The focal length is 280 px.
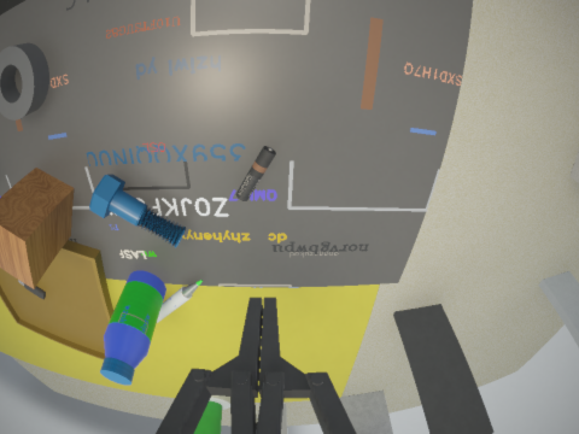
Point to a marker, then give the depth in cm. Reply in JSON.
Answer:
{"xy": [177, 299], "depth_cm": 26.7}

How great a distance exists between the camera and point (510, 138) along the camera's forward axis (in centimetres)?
102.6

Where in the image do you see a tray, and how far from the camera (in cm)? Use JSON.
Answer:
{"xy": [62, 286], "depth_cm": 27.3}

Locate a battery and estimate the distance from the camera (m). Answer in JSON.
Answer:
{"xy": [256, 172], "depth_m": 0.195}

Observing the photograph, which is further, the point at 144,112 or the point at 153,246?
the point at 153,246

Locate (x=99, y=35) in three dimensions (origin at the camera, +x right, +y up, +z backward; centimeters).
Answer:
(-13.2, 12.6, -13.5)

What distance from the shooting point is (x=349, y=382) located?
7.972ft

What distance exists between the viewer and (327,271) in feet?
0.887

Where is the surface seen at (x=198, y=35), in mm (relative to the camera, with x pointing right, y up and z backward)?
(-58, 115, -147)

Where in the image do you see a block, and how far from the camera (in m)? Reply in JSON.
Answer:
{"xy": [30, 226], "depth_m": 0.149}

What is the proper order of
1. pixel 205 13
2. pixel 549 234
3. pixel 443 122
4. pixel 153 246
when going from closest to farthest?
pixel 205 13 → pixel 443 122 → pixel 153 246 → pixel 549 234

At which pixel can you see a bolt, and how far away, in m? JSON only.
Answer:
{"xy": [132, 210], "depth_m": 0.192}

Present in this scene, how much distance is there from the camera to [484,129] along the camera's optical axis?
1008 millimetres

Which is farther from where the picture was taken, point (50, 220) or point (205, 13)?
point (50, 220)

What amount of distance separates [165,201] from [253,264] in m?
0.099

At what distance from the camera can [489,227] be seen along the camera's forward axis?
1.341 metres

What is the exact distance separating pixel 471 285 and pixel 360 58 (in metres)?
2.002

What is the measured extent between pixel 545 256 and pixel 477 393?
1.272 m

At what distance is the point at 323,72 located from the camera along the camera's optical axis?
166 millimetres

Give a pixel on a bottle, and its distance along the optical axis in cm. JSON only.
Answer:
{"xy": [132, 326], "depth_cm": 20.9}

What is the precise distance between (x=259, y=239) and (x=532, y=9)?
4.905ft

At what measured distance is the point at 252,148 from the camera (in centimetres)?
19.5

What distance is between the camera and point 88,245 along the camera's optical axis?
24.0 centimetres
